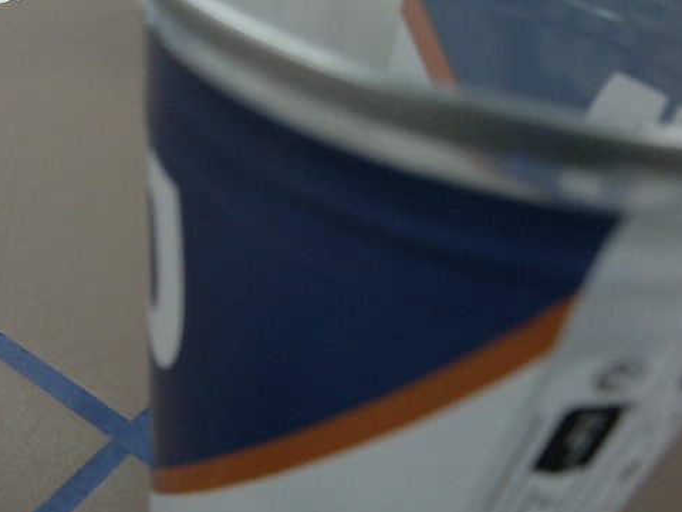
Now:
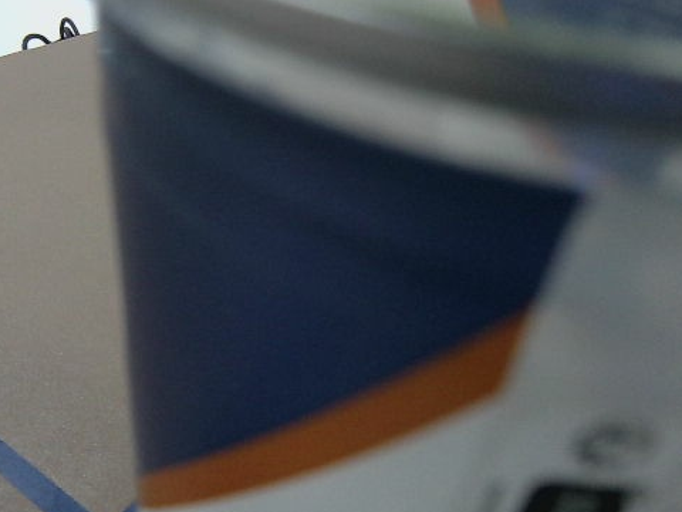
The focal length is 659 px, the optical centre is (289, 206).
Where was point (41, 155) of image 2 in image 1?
[41, 99]
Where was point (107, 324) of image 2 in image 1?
[117, 251]
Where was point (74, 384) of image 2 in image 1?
[90, 302]
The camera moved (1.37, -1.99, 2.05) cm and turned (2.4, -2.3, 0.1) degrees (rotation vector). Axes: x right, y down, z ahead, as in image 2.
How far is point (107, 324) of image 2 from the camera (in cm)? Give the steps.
Same point in image 1: (117, 251)
Lens distortion: small
With the camera's turn undone = (117, 251) rotated by (-2.4, 2.3, -0.1) degrees = (144, 279)
Disparity in y = 279 − 324 = -45 px
Pixels from centre = 279 − 206 = 73 px
Depth = (focal length × move down − pixels from centre × move ahead) ÷ disparity = (659 × (-1.99) − 73 × 2.05) ÷ (-45) = (-1311.41 − 149.65) ÷ (-45) = -1461.06 ÷ (-45) = 32.5 cm
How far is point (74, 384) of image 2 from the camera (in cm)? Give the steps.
Same point in image 1: (90, 302)
Lens distortion: small
With the camera's turn undone = (90, 302) rotated by (-2.4, 2.3, -0.1) degrees = (117, 329)
Disparity in y = 329 − 384 = -55 px
Pixels from centre = 329 − 206 = 123 px
Depth = (focal length × move down − pixels from centre × move ahead) ÷ disparity = (659 × (-1.99) − 123 × 2.05) ÷ (-55) = (-1311.41 − 252.15) ÷ (-55) = -1563.56 ÷ (-55) = 28.4 cm
